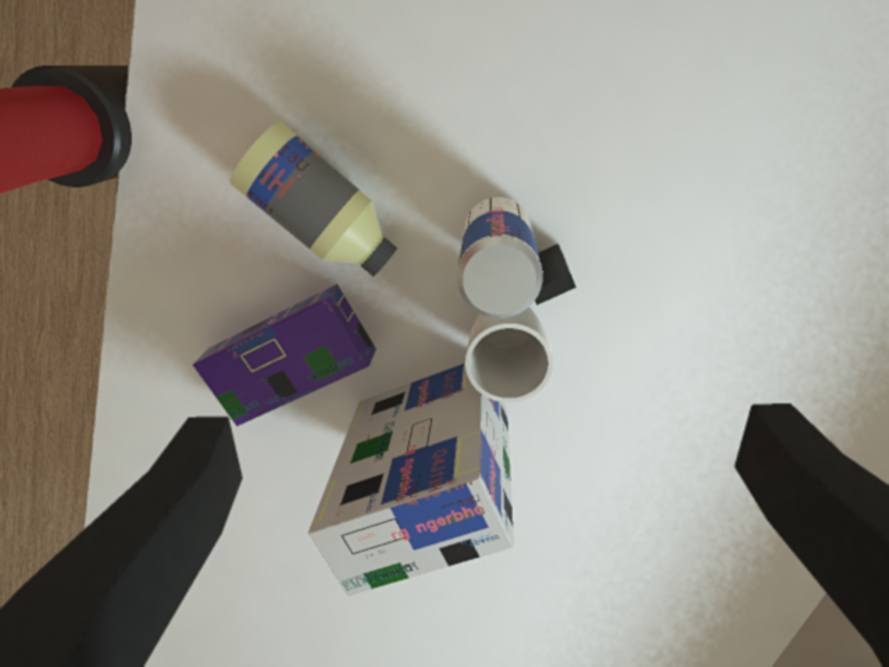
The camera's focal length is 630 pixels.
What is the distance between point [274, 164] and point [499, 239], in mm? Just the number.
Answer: 178
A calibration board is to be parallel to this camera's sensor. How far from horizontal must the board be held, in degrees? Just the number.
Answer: 23
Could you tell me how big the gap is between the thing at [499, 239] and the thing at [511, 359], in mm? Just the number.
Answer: 24
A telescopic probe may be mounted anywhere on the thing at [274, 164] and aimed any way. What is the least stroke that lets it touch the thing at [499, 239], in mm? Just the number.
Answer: 52
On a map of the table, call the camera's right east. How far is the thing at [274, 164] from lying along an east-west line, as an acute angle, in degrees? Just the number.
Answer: 41
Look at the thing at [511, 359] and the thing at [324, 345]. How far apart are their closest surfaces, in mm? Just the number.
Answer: 86
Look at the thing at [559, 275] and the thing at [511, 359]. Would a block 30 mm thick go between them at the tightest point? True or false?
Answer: False.
